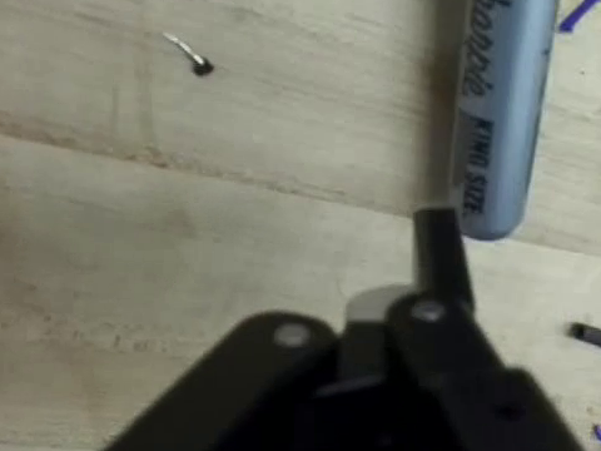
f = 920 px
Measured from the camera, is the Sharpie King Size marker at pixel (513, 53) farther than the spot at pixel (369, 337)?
yes
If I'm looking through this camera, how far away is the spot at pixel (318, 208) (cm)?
23.8
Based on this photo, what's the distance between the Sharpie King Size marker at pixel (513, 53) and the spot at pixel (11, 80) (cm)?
11.0
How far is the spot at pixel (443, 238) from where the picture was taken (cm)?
15.2
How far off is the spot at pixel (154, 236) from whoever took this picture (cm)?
23.4
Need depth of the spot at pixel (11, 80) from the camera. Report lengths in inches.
8.0
